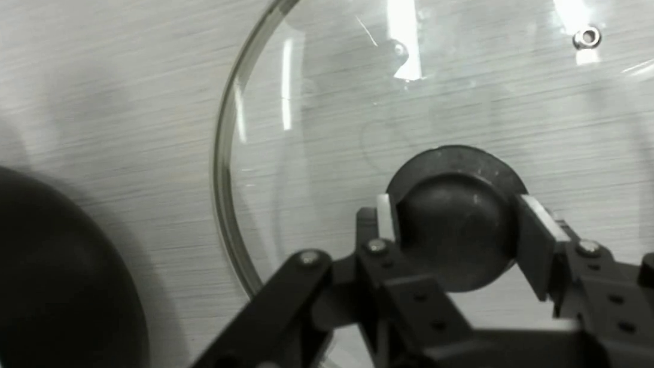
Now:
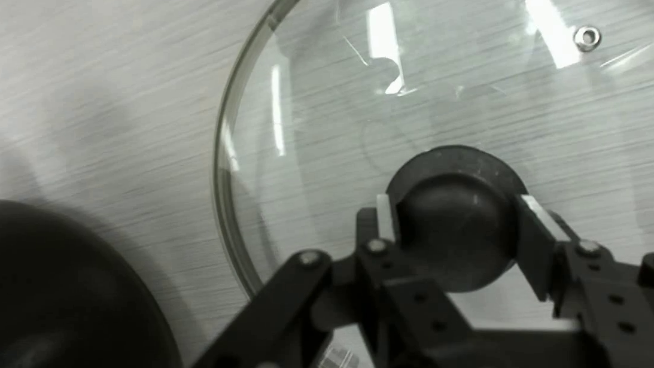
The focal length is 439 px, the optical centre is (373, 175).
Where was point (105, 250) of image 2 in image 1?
[90, 222]
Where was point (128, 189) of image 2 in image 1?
[119, 167]
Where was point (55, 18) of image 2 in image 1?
out of view
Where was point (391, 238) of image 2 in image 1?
on the gripper
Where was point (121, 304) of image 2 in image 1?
[103, 274]
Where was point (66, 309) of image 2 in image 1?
[53, 272]
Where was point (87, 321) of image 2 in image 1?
[71, 286]
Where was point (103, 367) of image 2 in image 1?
[82, 330]
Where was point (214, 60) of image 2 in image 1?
[219, 56]
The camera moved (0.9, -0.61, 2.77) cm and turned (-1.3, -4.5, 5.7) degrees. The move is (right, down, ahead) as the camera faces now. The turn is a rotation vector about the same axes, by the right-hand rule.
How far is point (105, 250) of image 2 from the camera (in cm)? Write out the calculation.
In image 1: (90, 222)
Lens distortion: small
With the camera's turn undone = (90, 222) rotated by (1.3, 4.5, -5.7) degrees = (142, 235)
Shift in x = 142 - 105 = 37 px
Pixels from centre = 142 - 373 = -231 px
Depth = (focal length × move right - pixels from centre × move ahead) / shift = (439 × 0.9 - (-231) × 2.77) / 37 = (395.1 - (-639.87)) / 37 = 1034.97 / 37 = 28.0 cm
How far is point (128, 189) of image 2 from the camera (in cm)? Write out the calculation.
In image 1: (119, 167)
Lens distortion: small
With the camera's turn undone = (119, 167) rotated by (1.3, 4.5, -5.7) degrees = (163, 180)
Shift in x = 163 - 128 = 35 px
Pixels from centre = 163 - 373 = -210 px
Depth = (focal length × move right - pixels from centre × move ahead) / shift = (439 × 0.9 - (-210) × 2.77) / 35 = (395.1 - (-581.7)) / 35 = 976.8 / 35 = 27.9 cm
